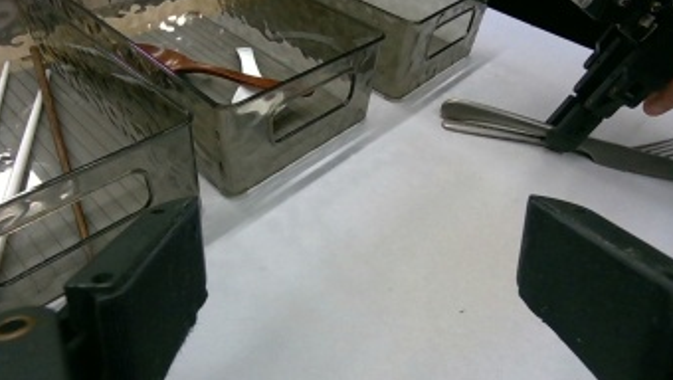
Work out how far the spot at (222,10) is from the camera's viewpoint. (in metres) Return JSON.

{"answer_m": 0.458}

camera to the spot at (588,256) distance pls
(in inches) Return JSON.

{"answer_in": 3.0}

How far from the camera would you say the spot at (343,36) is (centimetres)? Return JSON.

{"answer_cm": 35.0}

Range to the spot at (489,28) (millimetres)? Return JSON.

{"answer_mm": 536}

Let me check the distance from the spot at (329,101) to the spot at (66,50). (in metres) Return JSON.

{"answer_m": 0.217}

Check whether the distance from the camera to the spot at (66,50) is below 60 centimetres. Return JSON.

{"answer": true}

